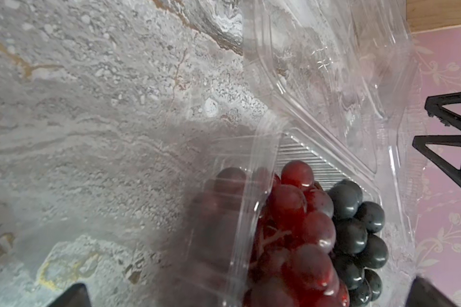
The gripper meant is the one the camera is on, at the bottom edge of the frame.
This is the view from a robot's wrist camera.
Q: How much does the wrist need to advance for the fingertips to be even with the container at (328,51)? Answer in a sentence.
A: For the fingertips to be even with the container at (328,51), the arm must advance 249 mm.
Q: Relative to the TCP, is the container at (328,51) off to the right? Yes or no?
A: Yes.
